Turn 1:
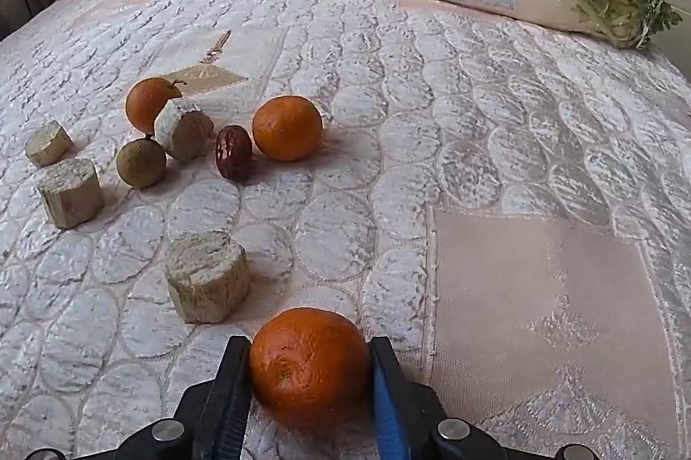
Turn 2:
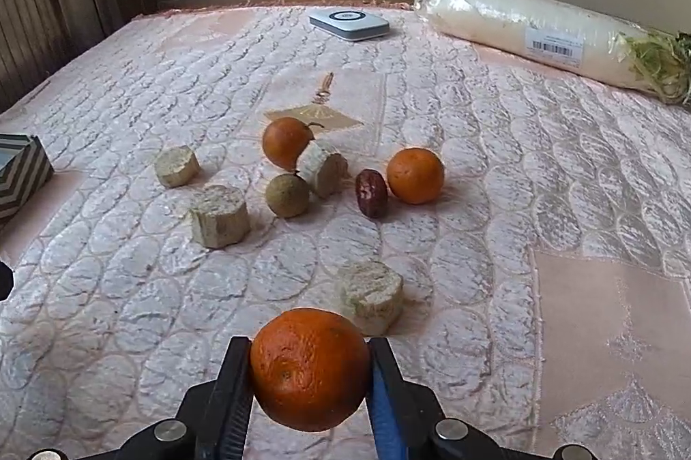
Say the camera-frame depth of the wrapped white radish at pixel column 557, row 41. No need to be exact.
314mm
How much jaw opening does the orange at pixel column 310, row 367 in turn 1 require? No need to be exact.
32mm
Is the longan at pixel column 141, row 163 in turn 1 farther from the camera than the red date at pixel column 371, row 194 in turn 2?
no
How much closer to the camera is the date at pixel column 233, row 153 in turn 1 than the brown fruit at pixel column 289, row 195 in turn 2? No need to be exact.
38mm
